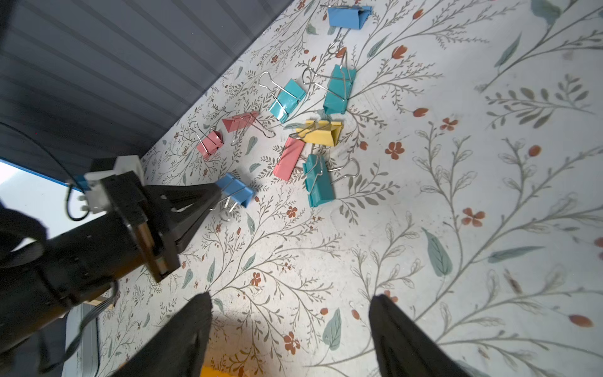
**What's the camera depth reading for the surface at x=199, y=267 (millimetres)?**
331 mm.

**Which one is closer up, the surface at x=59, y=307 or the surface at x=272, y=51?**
The surface at x=59, y=307.

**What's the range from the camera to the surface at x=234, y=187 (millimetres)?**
285 mm.

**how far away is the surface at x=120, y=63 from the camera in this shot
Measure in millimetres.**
424 mm.

